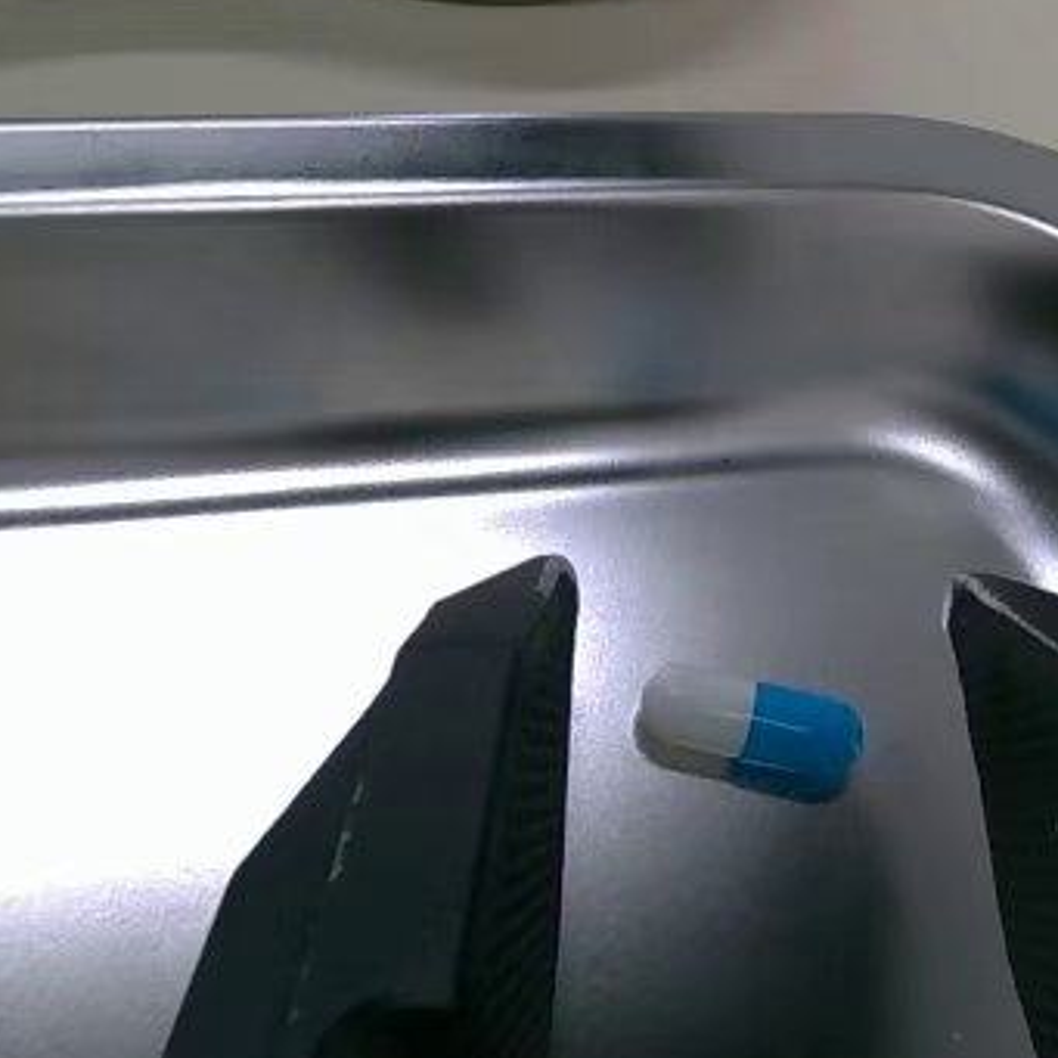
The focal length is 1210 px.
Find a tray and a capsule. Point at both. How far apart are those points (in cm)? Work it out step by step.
Tray: pixel (94, 445), depth: about 11.0 cm
Capsule: pixel (771, 739), depth: about 11.0 cm
Difference in the image plane: about 6.7 cm
Depth difference = 11.0 - 11.0 = 0.0 cm
Straight-line distance = sqrt(difference in the image plane^2 + depth difference^2) = sqrt(6.7^2 + 0.0^2) = 6.7 cm
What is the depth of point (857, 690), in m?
0.12
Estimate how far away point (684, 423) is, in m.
0.12
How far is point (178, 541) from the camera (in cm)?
11.1
